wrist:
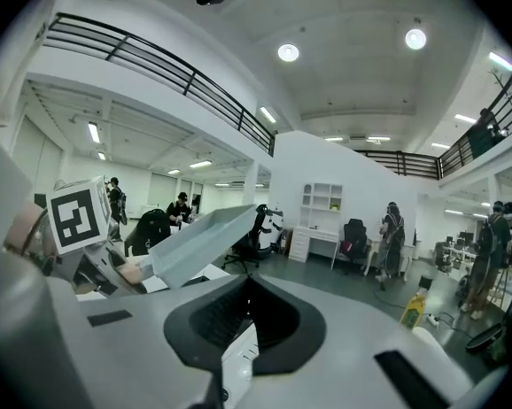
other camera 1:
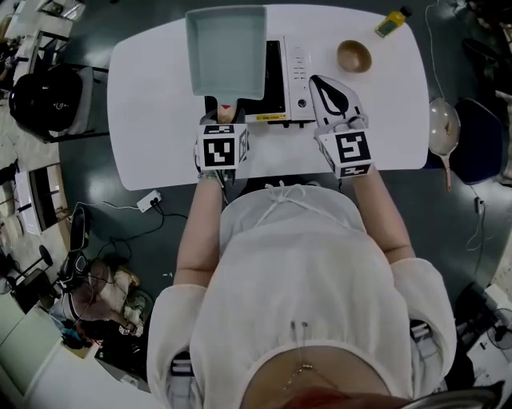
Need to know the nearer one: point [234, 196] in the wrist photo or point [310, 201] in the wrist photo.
point [310, 201] in the wrist photo
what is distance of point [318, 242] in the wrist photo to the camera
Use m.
3.26
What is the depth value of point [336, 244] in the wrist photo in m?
2.55
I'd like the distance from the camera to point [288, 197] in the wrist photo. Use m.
3.66
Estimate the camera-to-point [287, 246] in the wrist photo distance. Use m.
3.21
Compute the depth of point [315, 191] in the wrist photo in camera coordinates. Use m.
3.28
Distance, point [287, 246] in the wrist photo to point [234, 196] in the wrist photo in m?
4.68
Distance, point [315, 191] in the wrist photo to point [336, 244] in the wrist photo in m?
1.42
